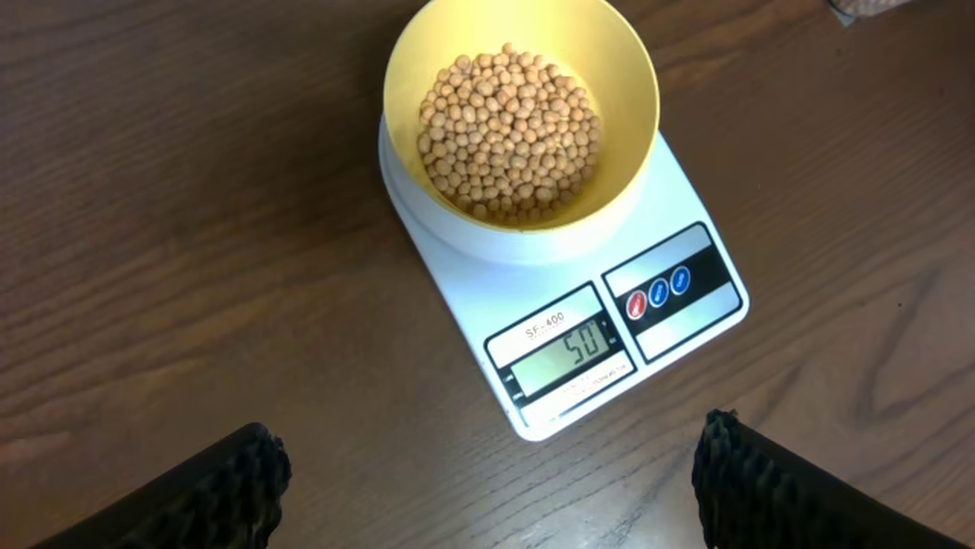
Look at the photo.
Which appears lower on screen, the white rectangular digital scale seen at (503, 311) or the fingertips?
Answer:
the fingertips
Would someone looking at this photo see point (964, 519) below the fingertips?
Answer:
yes
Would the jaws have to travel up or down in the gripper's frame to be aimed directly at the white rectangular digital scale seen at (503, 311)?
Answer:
down
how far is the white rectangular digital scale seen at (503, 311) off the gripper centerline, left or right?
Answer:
6 millimetres to the right
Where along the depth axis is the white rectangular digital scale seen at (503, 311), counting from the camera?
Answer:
roughly 258 millimetres
